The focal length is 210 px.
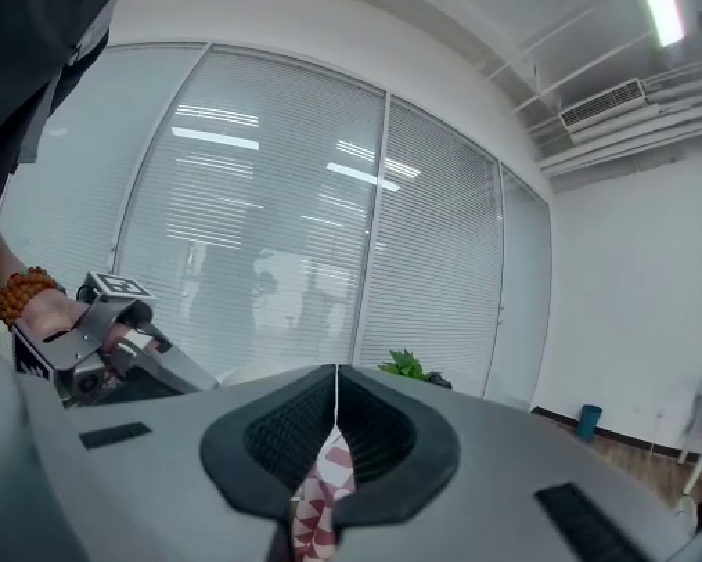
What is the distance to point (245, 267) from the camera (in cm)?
76.0

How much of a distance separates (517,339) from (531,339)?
0.298 m

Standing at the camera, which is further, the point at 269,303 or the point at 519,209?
the point at 519,209

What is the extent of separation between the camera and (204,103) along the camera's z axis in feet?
2.097

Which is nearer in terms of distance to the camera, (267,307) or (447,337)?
(267,307)

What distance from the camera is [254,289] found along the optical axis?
2.543 feet

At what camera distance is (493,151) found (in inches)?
51.36

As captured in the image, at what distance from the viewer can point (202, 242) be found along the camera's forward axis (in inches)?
27.30

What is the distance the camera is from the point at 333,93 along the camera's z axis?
0.866 meters

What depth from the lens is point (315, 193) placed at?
0.852 meters

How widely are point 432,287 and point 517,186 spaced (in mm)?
1381

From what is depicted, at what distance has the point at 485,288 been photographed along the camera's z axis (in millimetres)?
1264

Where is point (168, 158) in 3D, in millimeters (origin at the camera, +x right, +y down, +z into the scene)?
(-756, -500, 610)

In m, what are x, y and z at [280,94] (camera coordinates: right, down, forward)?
(-0.335, -0.900, 0.768)

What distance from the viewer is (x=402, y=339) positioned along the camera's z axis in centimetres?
102.4

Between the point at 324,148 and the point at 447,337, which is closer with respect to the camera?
the point at 324,148

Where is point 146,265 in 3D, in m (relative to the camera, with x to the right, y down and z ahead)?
(-0.790, -0.050, 0.607)

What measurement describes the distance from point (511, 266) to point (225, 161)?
75.40 inches

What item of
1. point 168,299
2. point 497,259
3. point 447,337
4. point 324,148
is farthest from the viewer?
point 497,259

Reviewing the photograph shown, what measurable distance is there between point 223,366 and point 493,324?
160.6 cm

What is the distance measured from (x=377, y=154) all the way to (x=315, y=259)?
2.076 ft

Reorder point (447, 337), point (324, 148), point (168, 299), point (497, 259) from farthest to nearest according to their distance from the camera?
1. point (497, 259)
2. point (447, 337)
3. point (324, 148)
4. point (168, 299)

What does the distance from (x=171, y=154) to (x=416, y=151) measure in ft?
4.027
